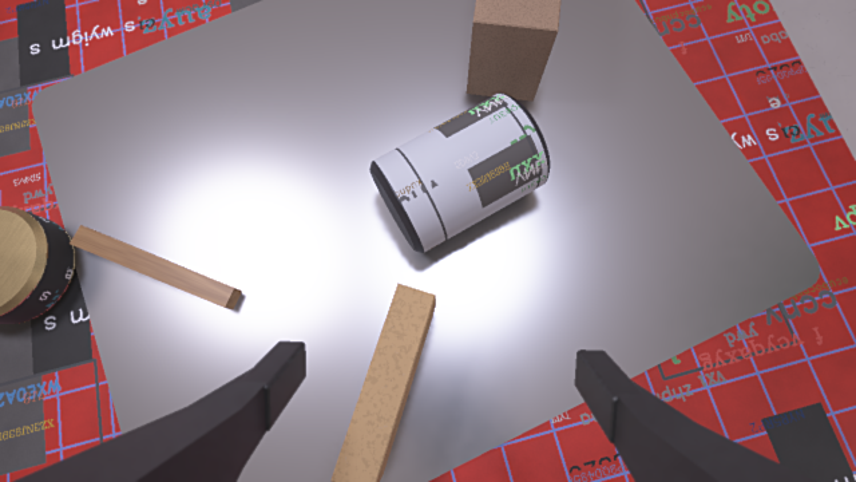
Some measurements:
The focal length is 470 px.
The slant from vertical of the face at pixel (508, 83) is 0°.
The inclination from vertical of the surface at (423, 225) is 41°.
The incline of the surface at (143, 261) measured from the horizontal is 1°.
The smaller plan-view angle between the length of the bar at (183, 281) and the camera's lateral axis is 21°.
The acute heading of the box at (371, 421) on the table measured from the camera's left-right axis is 72°.
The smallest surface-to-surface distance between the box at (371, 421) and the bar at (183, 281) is 11.9cm.
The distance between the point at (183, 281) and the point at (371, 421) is 17.9cm.
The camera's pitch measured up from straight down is 14°.
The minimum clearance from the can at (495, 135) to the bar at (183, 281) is 12.8cm.
